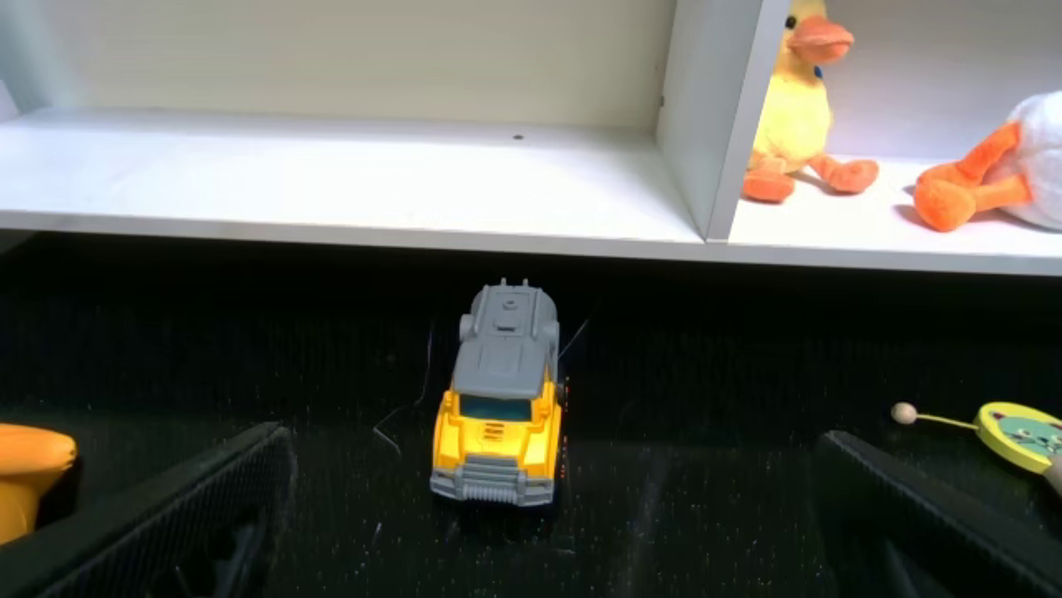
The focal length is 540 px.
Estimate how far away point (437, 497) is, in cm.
26.6
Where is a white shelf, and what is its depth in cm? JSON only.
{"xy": [332, 175], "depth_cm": 36.0}
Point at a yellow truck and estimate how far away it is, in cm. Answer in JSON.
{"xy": [496, 399], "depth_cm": 24.4}
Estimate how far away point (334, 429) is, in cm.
30.0
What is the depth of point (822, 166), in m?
0.359
